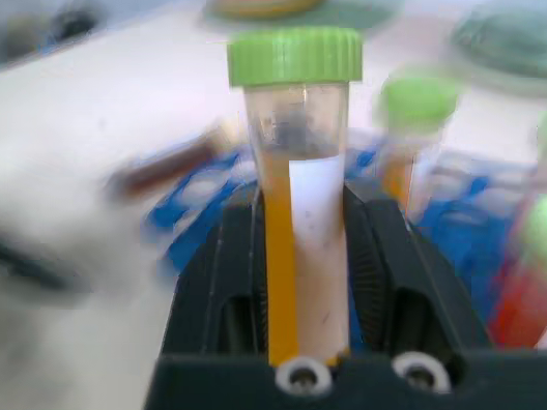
Q: which one is more distant the point at (52,396) or the point at (47,188)
A: the point at (47,188)
Q: which one is more distant the point at (314,65) or the point at (281,287)
A: the point at (281,287)
Q: which one is more distant the point at (472,327) or the point at (301,79)
A: the point at (301,79)
Q: Based on this photo, what's the distance between the point at (281,287) and the point at (52,396)?
A: 0.180 meters
